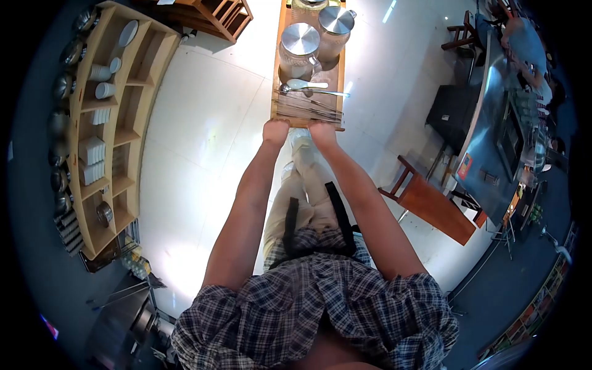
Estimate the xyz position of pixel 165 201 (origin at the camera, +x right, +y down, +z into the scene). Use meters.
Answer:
(-1.221, 0.223, 1.467)

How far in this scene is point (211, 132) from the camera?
4.173ft

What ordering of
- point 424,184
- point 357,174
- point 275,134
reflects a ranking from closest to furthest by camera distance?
point 357,174 → point 275,134 → point 424,184

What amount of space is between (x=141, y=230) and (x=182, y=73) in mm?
1747

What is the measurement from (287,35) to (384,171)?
4.314ft

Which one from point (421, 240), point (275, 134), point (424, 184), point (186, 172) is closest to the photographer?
point (275, 134)

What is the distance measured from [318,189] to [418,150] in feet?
3.93

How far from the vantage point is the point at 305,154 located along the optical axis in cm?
104.5

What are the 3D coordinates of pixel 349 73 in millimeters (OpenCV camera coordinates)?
(391, -763, 1187)

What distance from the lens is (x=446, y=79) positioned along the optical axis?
3.572 feet

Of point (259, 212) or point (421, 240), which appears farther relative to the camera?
point (421, 240)

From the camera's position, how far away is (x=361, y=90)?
4.030ft

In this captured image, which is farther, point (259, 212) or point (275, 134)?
point (275, 134)

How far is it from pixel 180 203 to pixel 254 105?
3.619ft

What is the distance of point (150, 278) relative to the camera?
5.824 feet

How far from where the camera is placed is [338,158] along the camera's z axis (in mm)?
460

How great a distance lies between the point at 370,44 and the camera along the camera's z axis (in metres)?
1.05

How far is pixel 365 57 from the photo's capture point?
1.11 metres

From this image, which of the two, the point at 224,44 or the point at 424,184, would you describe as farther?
the point at 224,44

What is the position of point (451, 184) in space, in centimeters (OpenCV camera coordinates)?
(158.7, 6.4, 143.4)

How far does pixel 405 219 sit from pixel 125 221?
120.29 inches

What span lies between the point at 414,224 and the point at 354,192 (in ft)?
5.88

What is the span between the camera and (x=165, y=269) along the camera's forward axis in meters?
1.82
